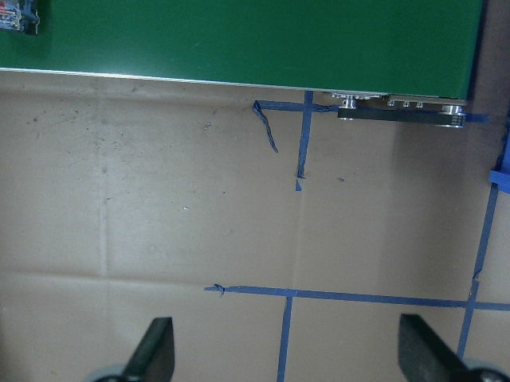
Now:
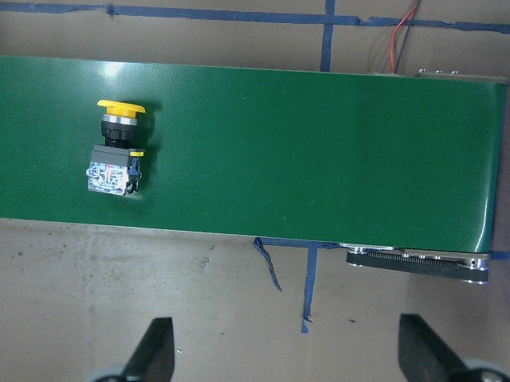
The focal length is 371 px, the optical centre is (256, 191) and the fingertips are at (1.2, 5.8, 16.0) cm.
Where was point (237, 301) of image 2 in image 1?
[237, 162]
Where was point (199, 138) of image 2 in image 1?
out of view
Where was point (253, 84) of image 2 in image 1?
out of view
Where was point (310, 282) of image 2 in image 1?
[304, 144]
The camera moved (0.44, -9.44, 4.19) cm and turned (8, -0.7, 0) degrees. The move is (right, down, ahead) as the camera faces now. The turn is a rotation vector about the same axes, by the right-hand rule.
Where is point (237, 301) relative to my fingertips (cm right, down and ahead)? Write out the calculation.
Match in image 1: (237, 162)
Lens distortion: small
Without the rotation = (237, 162) rotated by (-8, 0.7, 0) degrees = (242, 214)
Parallax in y = 214 - 301 = -87 px
Pixels from centre = 214 - 191 = 23 px
Depth = (focal length · move down - pixels from centre · move ahead) / parallax = (371 · (-9.44) - 23 · 4.19) / (-87) = (-3502.24 - 96.37) / (-87) = -3598.61 / (-87) = 41.4 cm
Right of the camera = (x - centre x) · depth / focal length = (237 - 256) · 41.4 / 371 = -2.1 cm
Down from the camera = (y - centre y) · depth / focal length = (301 - 191) · 41.4 / 371 = 12.3 cm
From the fingertips = (right, down, depth) - fingertips = (-2.1, 12.3, 41.4) - (1.2, 5.8, 16.0) = (-3.3, 6.5, 25.4) cm
Would the fingertips close on that exact spot? no
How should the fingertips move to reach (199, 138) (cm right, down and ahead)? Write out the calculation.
Match in image 1: out of view, so can't triangulate
Estimated depth ≈ 33.5 cm
Right of the camera = (x - centre x) · depth / focal length = (199 - 256) · 33.5 / 371 = -5.1 cm
Down from the camera = (y - centre y) · depth / focal length = (138 - 191) · 33.5 / 371 = -4.8 cm
From the fingertips = (right, down, depth) - fingertips = (-5.1, -4.8, 33.5) - (1.2, 5.8, 16.0) = (-6.3, -10.6, 17.5) cm
Would the fingertips close on that exact spot? no
